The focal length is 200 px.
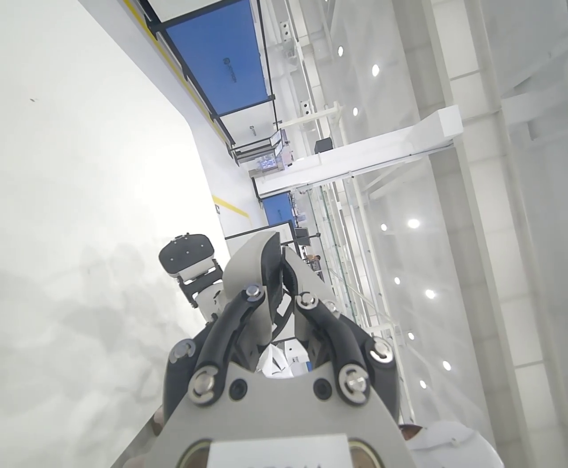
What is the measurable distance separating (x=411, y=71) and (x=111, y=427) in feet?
15.16

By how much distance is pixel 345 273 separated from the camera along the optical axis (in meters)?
4.55

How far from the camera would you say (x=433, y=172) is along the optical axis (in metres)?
3.01

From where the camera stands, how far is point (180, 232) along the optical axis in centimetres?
39.1

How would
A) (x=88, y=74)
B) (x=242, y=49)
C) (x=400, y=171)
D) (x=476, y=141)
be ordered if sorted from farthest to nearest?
1. (x=400, y=171)
2. (x=476, y=141)
3. (x=242, y=49)
4. (x=88, y=74)

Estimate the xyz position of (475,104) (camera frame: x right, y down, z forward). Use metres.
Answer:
(2.408, -1.690, 2.448)

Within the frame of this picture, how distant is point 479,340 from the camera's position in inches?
115.04

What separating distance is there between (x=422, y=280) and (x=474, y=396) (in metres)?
1.85

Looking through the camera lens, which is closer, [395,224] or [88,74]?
[88,74]

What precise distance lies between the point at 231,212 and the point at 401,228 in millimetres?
3120

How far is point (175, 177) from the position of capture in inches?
16.68

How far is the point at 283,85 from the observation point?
4.30 m

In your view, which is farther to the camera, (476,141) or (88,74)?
(476,141)

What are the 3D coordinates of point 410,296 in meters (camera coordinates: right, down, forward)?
(2.462, 1.053, 3.731)

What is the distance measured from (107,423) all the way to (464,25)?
4421mm

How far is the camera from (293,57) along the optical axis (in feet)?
14.03

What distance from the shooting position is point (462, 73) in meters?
2.49

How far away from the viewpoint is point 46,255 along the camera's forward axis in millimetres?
175

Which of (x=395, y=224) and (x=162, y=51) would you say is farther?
(x=395, y=224)

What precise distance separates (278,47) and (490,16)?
3.46 meters

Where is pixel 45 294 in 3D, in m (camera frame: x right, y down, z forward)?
(-0.199, 0.045, 0.168)

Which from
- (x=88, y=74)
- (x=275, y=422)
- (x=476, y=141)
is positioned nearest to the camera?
(x=275, y=422)

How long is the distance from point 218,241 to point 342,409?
52.4 centimetres
